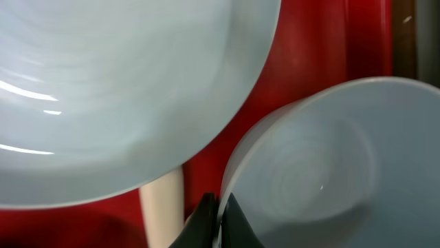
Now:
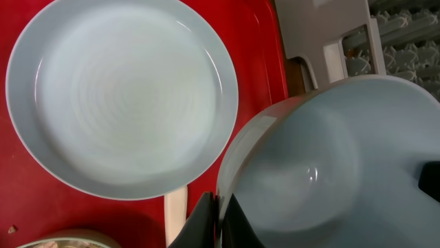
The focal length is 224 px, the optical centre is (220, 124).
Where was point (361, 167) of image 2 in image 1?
out of view
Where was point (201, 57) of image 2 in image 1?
out of view
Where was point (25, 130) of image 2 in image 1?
out of view
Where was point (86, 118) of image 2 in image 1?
out of view
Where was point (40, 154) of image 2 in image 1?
out of view
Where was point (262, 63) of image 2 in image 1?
out of view
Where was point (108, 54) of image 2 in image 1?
out of view
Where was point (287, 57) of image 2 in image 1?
out of view
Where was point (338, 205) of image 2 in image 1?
out of view
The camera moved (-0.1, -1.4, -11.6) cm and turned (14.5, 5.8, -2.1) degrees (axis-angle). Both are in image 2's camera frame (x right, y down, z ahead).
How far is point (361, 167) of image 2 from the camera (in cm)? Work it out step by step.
Match in image 1: out of view, so can't triangulate
Depth ≈ 13.0 cm
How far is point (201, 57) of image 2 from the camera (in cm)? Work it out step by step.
Match in image 1: out of view, so can't triangulate
Depth ≈ 22.6 cm
